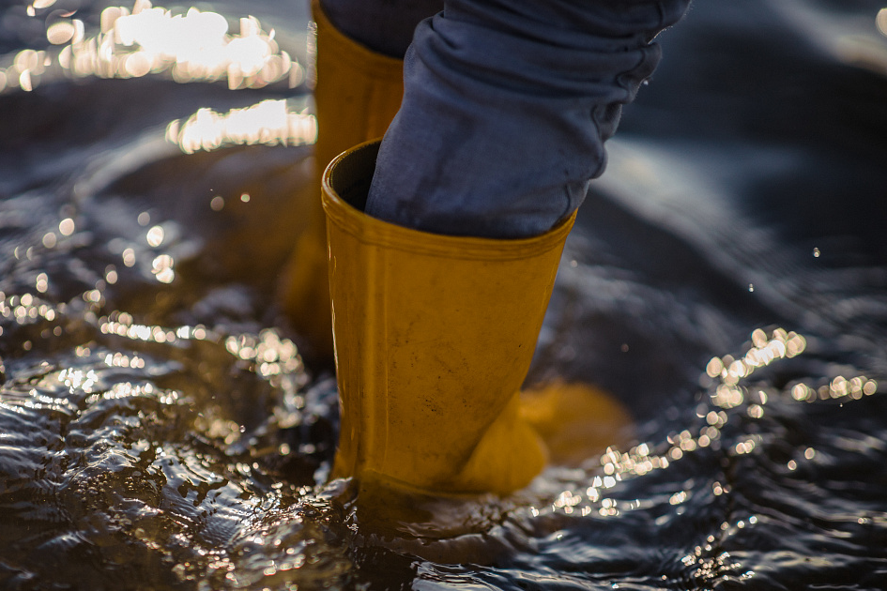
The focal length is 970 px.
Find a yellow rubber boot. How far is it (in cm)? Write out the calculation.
Position in the image: (431, 344)
Edge pixels: (374, 142), (468, 490)
Apparent size = √((468 - 374)² + (490 - 142)²) = 360 px
True size ≈ 22.0 cm
Distance from the camera = focal length × true size / apparent size = 970 × 22.0 / 360 = 59.3 cm
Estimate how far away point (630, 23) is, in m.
0.528
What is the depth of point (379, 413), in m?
0.609
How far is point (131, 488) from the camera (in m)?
0.601
